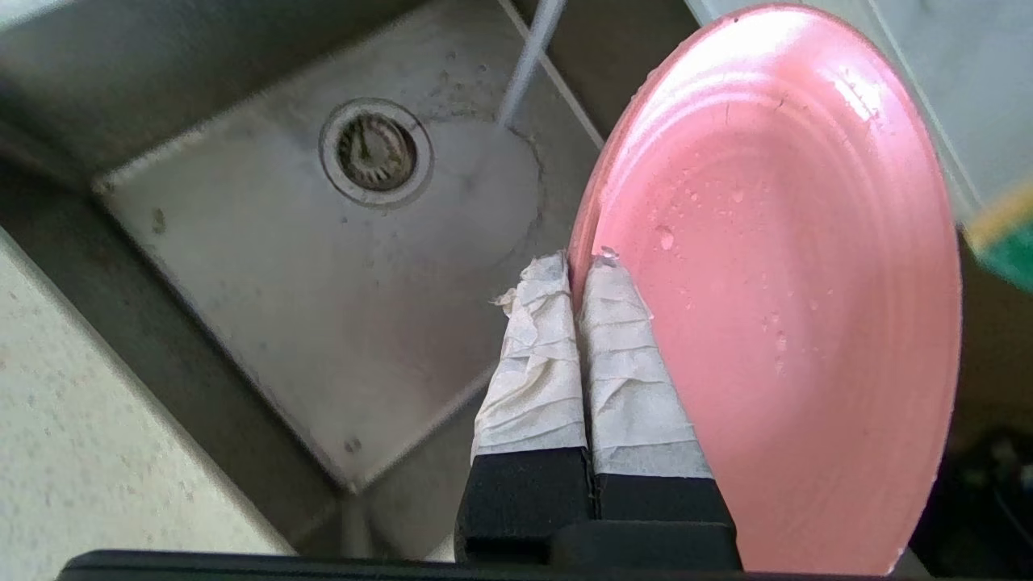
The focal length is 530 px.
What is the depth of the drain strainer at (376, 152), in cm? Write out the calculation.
True span ≈ 11.7 cm
Opposite edges: (320, 152), (431, 152)
Span in pixels = 431 − 320 = 111 px
Distance from the camera = focal length × true span ÷ span in pixels = 530 × 11.7 ÷ 111 = 55.9 cm
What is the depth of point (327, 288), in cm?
53.9
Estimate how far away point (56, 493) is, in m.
0.27
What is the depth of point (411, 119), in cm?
58.7
